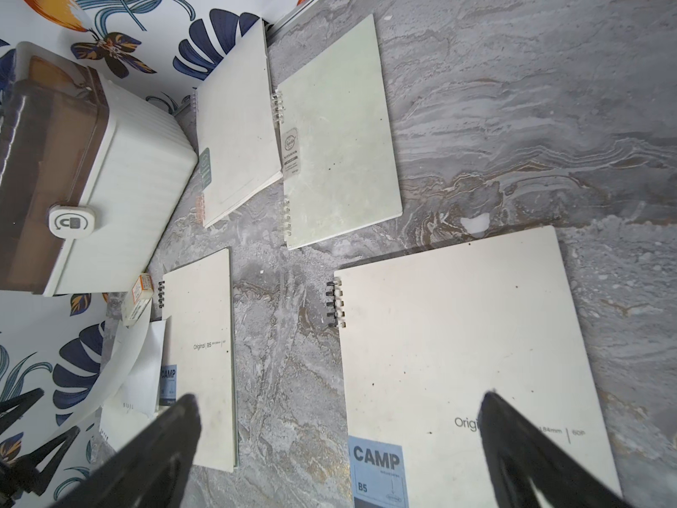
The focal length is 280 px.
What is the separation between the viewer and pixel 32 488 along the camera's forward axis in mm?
424

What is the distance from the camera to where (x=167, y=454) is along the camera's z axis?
0.237 ft

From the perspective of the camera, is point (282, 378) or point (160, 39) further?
point (160, 39)

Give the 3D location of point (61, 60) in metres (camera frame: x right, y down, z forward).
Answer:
(-0.414, -0.270, 0.426)

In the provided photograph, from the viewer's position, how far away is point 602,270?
0.180m

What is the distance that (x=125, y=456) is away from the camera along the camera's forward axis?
67mm

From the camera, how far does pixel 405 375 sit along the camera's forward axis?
245 mm

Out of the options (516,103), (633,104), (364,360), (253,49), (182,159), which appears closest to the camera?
(633,104)

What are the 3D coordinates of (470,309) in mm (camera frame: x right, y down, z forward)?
(103, 40, 220)

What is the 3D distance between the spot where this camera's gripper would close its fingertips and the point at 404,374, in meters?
0.167

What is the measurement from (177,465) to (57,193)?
52.0cm

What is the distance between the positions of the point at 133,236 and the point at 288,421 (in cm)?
43.0

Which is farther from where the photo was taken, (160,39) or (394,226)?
(160,39)

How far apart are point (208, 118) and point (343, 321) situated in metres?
0.423

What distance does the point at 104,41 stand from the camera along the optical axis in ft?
1.554

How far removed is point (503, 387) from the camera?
7.95 inches

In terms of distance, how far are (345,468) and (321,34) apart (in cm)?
46.0

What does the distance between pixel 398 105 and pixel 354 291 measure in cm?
17.9

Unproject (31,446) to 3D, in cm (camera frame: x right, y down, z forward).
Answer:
(-62.8, 36.9, 59.8)

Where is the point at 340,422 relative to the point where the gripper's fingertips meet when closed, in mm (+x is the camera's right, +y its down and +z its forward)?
(0, 103, 182)

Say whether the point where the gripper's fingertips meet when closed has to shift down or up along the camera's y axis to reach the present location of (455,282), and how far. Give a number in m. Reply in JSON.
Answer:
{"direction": "up", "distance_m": 0.028}

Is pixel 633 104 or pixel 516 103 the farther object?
pixel 516 103

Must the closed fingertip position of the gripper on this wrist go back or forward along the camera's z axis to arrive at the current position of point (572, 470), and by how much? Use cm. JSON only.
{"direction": "back", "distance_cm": 3.3}

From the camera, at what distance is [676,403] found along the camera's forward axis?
156 millimetres

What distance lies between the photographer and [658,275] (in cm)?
16.5

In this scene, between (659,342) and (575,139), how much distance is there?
0.422ft

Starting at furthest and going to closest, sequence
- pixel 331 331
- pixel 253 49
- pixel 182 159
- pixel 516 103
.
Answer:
pixel 182 159, pixel 253 49, pixel 331 331, pixel 516 103
